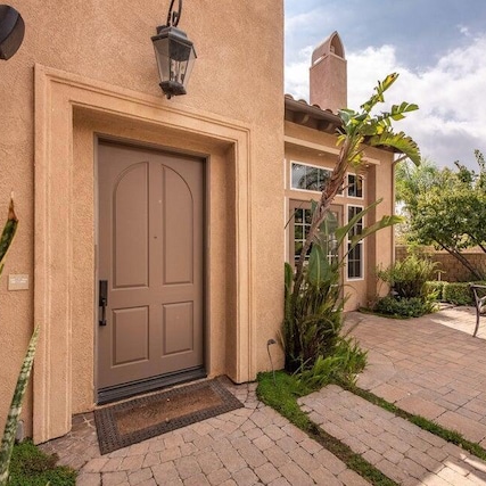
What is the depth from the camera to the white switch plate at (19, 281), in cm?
270.3
